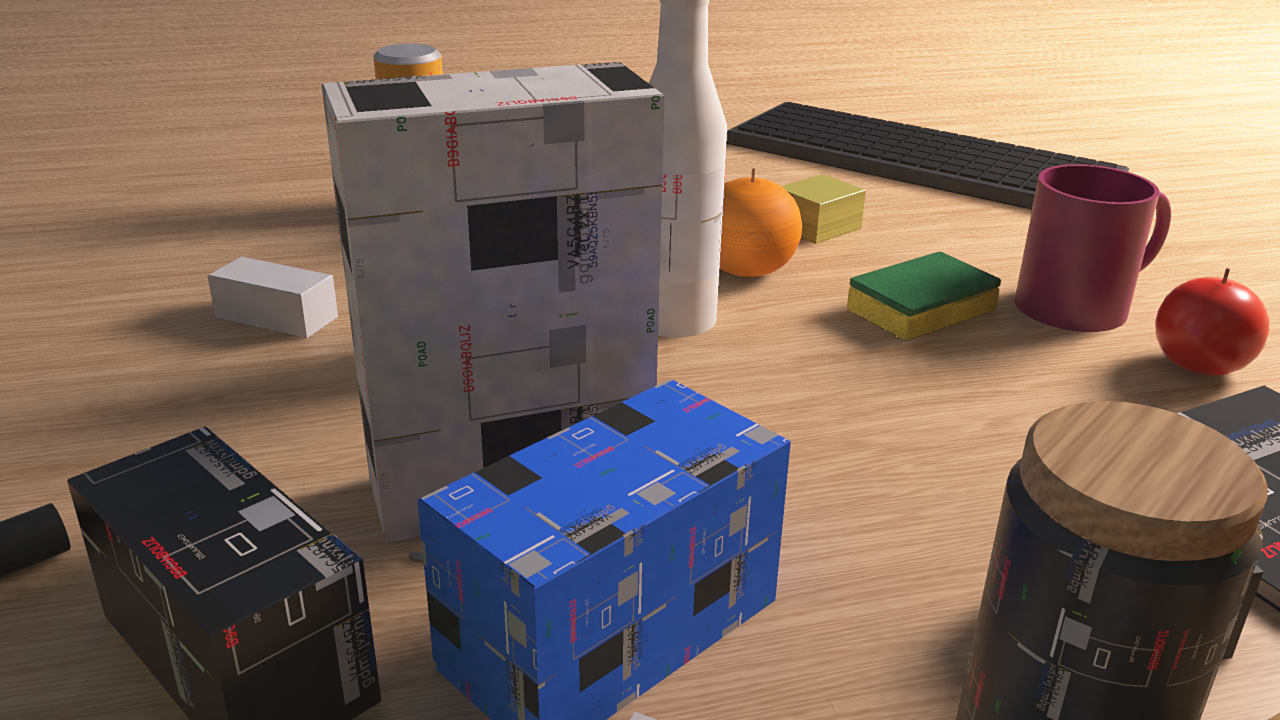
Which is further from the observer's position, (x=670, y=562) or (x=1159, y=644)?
(x=670, y=562)

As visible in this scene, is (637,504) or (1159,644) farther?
(637,504)

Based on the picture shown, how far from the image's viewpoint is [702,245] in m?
0.731

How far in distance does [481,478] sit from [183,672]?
5.40 inches

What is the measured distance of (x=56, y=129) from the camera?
3.706ft

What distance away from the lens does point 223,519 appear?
45.1 cm

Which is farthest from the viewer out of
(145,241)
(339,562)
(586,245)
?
(145,241)

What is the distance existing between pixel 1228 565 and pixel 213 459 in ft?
1.289

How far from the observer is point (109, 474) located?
47.7 cm

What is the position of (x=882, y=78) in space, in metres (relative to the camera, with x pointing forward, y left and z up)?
(1.353, -0.292, 0.339)

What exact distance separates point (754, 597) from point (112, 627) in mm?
290

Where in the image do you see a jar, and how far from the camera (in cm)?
(1114, 568), 34.2 cm

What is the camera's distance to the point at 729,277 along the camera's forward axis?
0.845 metres

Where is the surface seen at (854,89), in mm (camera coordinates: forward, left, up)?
(1308, -250, 315)

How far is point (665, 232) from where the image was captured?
2.372ft

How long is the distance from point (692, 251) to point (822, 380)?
118 millimetres

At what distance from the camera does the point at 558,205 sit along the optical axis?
0.506m

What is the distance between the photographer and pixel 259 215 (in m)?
0.938

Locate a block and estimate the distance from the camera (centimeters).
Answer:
(827, 207), 89.4 centimeters
